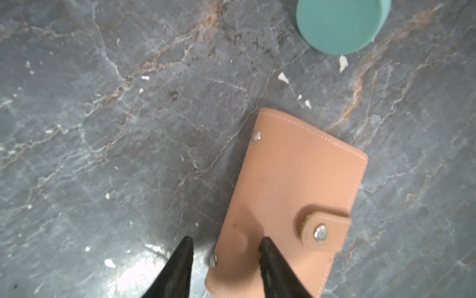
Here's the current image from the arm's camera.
**Question:** If some code reports x(the shiny metal stud at <215, 262>) < x(the small rivet at <321, 231>) for this photo, which way across the image, left or right, does its x-axis run?
**Answer:** right

**Question:** If the shiny metal stud at <215, 262> should be pushed away from the small rivet at <321, 231>, do the fingers go on its right or left side in the camera image?
**Answer:** right

